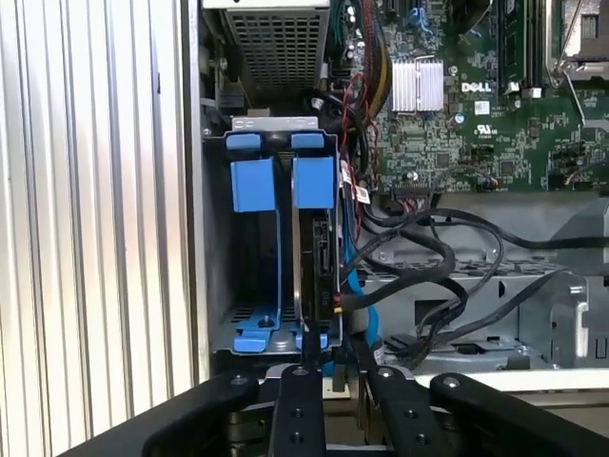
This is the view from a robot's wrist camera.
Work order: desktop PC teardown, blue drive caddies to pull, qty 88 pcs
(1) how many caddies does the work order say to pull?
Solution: The work order says to pull 88 pcs.
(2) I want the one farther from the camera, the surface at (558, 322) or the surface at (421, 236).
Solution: the surface at (421, 236)
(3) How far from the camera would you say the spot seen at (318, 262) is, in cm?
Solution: 20.2 cm
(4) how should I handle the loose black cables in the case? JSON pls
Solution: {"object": "black cables", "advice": "power off first, hold them by the connectors, don't yank, and keep them from snagging"}
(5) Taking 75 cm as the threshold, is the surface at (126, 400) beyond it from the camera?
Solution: no
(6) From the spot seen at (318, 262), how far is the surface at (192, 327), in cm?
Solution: 7.2 cm
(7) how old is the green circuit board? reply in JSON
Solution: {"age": null, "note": "can't tell the board's age from a photo"}
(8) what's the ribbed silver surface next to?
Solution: The ribbed silver surface is next to the open computer case.
